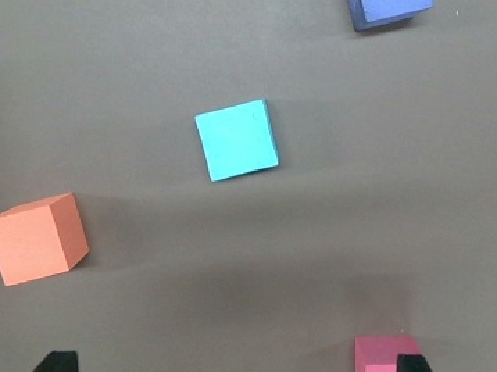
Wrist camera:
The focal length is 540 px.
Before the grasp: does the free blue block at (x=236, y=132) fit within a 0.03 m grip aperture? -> No
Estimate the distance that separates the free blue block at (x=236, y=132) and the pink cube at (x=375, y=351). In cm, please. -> 25.7 cm
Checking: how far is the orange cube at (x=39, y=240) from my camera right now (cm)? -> 47.2 cm
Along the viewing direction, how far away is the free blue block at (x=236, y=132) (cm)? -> 46.6 cm
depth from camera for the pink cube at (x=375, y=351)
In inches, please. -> 20.7 in
